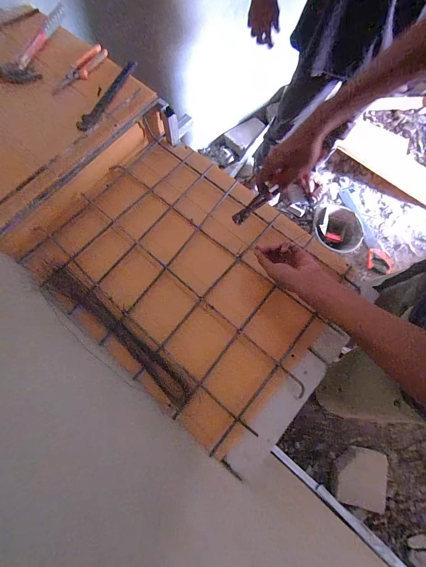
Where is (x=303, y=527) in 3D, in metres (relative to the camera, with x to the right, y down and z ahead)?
(0.383, 1.033, 1.118)

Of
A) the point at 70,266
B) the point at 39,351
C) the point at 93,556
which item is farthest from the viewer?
the point at 70,266

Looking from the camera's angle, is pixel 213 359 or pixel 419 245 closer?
pixel 213 359

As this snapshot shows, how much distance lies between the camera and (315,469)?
119.3 cm

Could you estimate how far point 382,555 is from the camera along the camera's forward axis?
1063 millimetres

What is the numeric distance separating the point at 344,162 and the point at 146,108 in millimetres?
1367

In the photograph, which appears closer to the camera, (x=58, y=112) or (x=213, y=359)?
(x=213, y=359)

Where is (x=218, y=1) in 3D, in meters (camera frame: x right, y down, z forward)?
(0.021, -1.123, 1.051)

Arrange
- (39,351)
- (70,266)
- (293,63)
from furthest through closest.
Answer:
(293,63)
(70,266)
(39,351)

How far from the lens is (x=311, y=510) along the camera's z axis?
1.15 meters

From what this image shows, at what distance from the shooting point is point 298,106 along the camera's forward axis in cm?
96.3

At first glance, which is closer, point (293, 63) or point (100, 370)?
point (100, 370)

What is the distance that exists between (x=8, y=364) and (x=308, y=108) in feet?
3.83

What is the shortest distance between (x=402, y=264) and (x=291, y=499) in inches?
51.58

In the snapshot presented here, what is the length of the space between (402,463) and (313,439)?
0.41 m

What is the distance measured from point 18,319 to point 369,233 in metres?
1.65

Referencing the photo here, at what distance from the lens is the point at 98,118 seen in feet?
2.12

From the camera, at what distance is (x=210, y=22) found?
1.11 meters

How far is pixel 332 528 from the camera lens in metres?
1.08

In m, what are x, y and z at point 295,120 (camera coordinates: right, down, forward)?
(0.314, -0.618, 0.999)

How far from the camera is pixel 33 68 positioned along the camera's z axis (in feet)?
2.31

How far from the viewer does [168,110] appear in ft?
2.27

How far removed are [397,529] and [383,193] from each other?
1.69m
